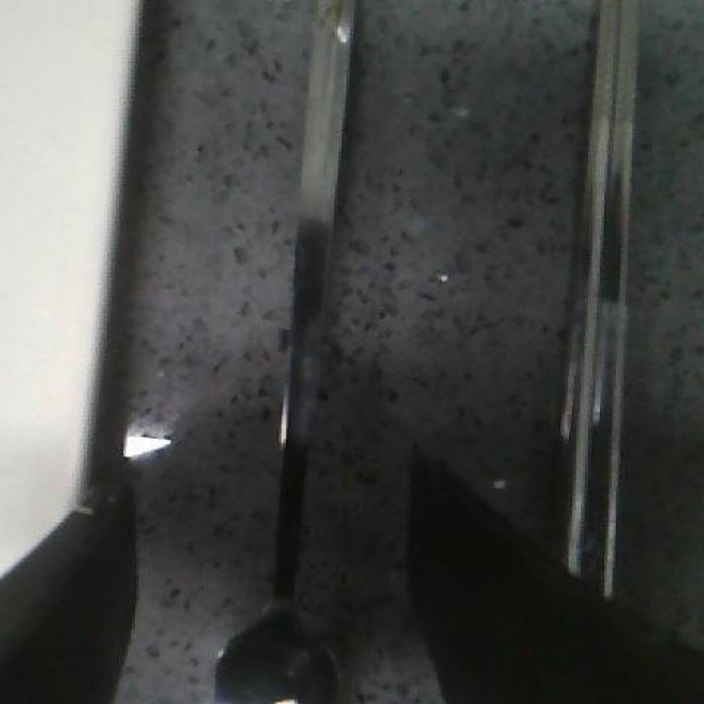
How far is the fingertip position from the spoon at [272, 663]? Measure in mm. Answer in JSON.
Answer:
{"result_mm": 41}
